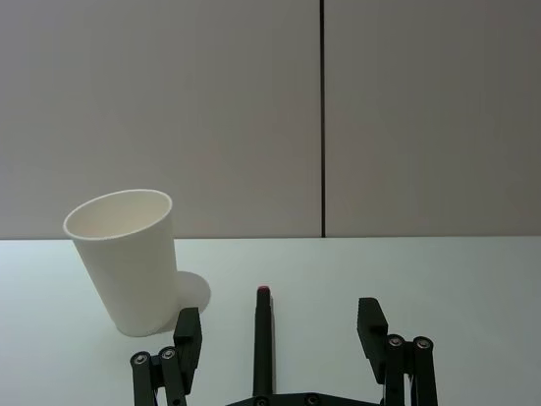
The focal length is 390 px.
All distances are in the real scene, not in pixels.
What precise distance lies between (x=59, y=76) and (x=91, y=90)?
36 millimetres

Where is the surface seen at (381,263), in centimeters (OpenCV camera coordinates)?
(11.5, 6.3, 39.9)

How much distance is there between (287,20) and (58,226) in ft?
1.235

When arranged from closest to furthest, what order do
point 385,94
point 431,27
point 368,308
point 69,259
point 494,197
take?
point 368,308
point 431,27
point 385,94
point 494,197
point 69,259

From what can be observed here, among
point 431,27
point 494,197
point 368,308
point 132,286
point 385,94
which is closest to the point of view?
point 368,308

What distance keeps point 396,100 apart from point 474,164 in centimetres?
11.1

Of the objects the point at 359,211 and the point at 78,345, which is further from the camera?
the point at 359,211

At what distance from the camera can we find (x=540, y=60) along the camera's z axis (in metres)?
0.344

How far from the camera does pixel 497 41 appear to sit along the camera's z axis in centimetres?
34.0

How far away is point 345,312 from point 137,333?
0.611 feet

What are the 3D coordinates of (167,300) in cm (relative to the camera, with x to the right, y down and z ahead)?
(-9.1, 8.6, 34.0)

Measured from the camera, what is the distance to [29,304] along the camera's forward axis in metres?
0.395

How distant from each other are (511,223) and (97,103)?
0.470 metres

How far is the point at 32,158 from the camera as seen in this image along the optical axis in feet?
1.476

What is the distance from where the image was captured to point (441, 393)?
279mm

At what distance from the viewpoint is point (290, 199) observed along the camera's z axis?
0.442 m

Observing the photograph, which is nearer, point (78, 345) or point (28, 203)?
point (78, 345)

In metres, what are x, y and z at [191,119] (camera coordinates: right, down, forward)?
(-0.083, -0.088, 0.406)

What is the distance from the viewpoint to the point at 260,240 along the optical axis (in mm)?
458

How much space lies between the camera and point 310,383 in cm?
29.4

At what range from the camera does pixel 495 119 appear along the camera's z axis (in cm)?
37.4

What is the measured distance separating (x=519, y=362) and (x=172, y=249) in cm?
28.8
